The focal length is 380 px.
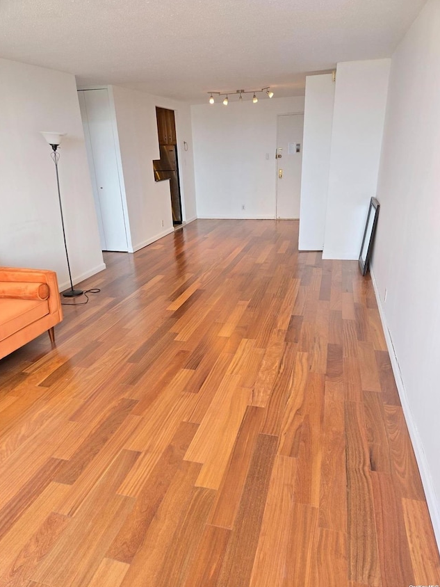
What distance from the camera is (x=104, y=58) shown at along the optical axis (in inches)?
143

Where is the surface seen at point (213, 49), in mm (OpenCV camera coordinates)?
(-57, -2240, 3490)

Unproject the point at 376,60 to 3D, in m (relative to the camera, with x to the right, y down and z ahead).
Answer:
(1.78, -2.64, 4.32)

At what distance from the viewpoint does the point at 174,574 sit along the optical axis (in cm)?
143

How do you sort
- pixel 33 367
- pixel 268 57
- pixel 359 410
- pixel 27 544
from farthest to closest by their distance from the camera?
1. pixel 268 57
2. pixel 33 367
3. pixel 359 410
4. pixel 27 544

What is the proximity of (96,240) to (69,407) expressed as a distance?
10.3 ft

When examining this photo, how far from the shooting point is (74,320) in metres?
3.65

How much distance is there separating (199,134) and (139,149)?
96.5 inches

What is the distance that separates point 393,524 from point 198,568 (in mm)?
816

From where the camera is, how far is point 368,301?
3784mm

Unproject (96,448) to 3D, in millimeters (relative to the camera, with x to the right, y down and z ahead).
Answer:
(-666, 837, 2053)

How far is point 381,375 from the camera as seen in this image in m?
2.57

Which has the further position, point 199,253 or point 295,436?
point 199,253

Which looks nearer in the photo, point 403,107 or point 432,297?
point 432,297

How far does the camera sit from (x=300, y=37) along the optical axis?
127 inches

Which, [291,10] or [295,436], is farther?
[291,10]

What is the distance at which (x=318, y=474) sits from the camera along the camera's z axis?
1.82 m

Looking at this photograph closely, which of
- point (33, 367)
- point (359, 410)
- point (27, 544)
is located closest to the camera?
point (27, 544)

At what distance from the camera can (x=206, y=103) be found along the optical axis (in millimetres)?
7722

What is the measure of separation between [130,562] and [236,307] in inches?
99.2

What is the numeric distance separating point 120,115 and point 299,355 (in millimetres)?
4435

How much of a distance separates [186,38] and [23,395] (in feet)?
9.85

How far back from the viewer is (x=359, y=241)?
511 centimetres
